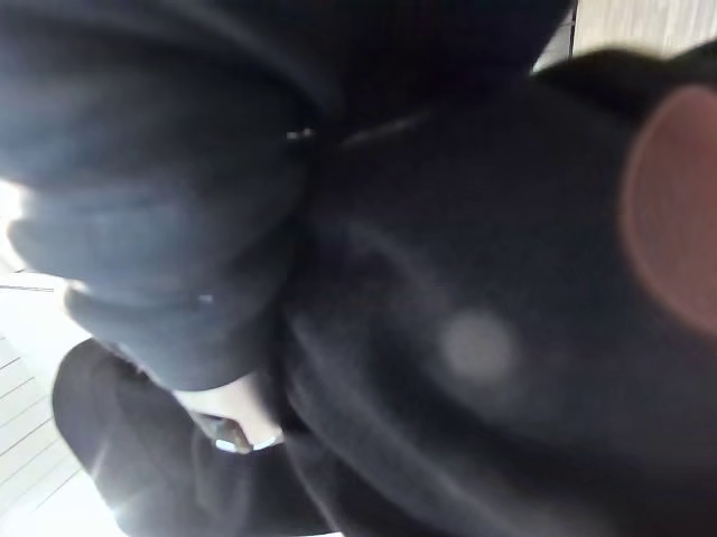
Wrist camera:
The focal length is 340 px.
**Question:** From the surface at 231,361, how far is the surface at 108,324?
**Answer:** Approx. 26 mm.

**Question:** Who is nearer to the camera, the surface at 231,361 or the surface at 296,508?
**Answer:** The surface at 231,361.

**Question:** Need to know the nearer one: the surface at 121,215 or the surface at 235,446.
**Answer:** The surface at 121,215.

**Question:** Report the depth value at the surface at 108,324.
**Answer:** Approx. 70 mm.

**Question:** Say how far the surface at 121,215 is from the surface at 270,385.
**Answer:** Approx. 51 mm.

